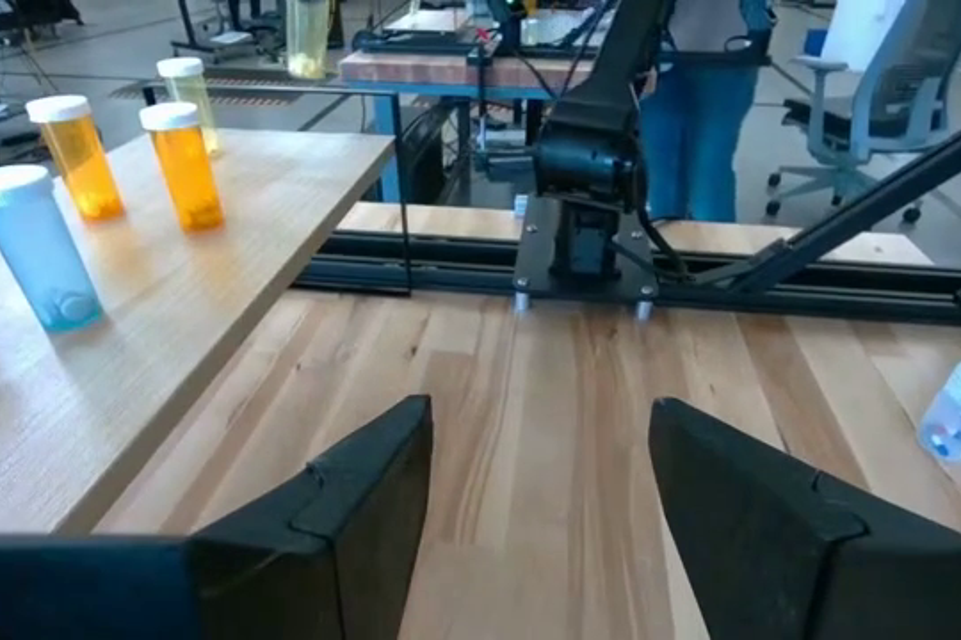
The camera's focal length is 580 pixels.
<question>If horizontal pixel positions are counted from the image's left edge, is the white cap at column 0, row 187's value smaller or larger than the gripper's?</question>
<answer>Smaller.</answer>
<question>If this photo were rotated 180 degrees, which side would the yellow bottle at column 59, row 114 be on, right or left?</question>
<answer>Right.</answer>
